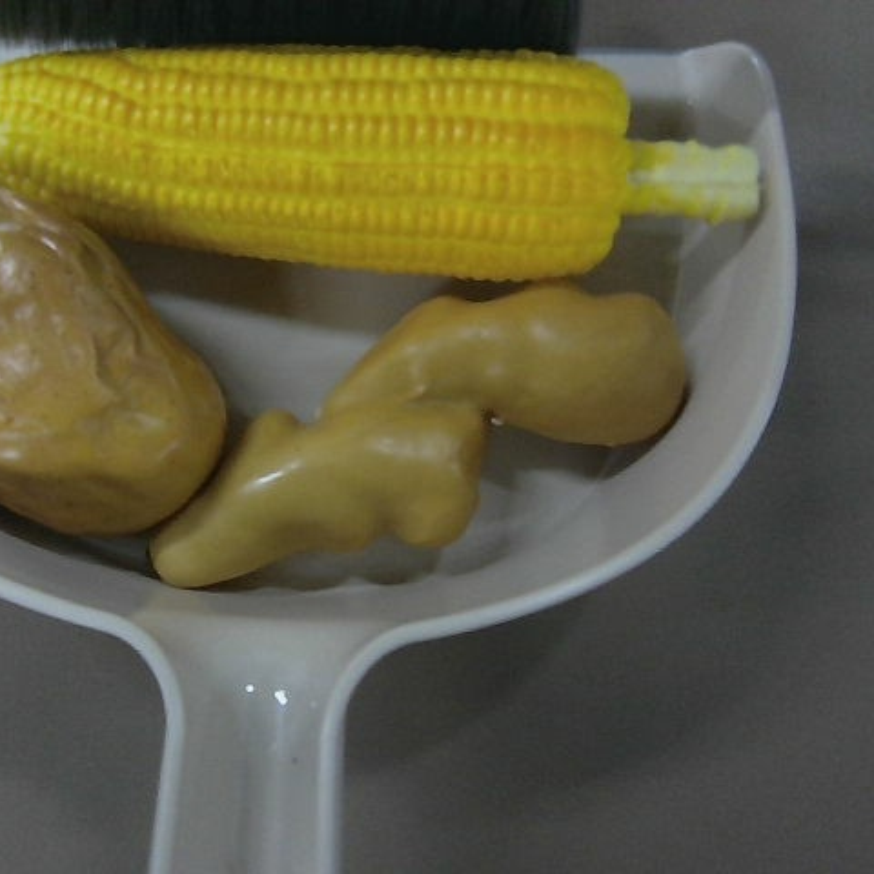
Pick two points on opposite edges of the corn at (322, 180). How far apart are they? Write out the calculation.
True size ≈ 4.8 cm
Edge pixels: (321, 265), (325, 50)
Apparent size = sqrt((325 - 321)^2 + (265 - 50)^2) = 215 px
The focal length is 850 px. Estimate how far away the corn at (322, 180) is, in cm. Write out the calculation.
Distance = focal length * true size / apparent size = 850 * 4.8 / 215 = 19.0 cm
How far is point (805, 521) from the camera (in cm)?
21.8
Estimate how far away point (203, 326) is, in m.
0.23
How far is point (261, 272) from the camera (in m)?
0.23
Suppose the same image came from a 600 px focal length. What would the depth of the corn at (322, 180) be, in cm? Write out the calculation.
Distance = focal length * true size / apparent size = 600 * 4.8 / 215 = 13.4 cm
